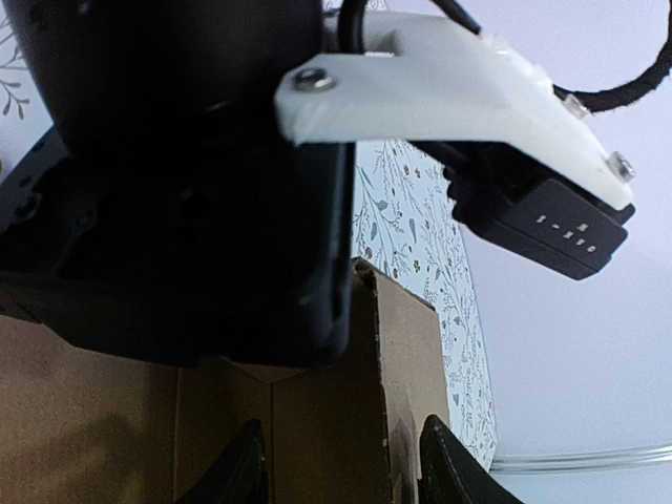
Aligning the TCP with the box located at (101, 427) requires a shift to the left.
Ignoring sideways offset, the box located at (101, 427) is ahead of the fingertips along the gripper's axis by 0.5 in.
